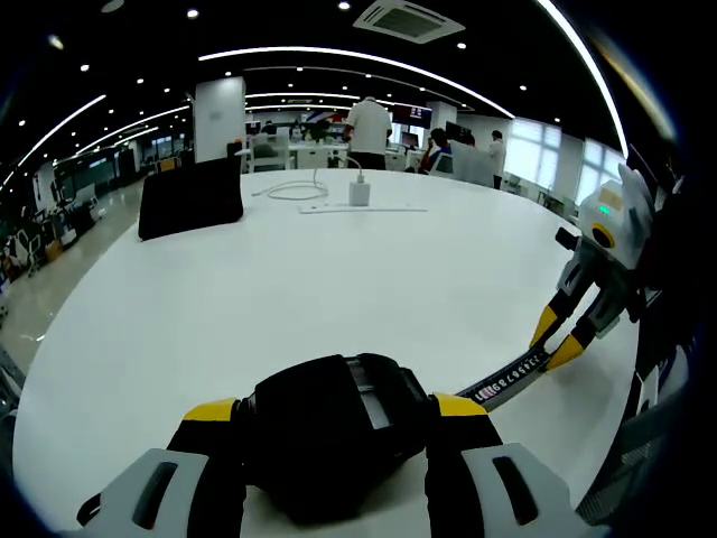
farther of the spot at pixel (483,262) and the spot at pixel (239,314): The spot at pixel (483,262)
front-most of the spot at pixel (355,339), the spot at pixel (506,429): The spot at pixel (506,429)
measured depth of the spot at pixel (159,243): 33cm
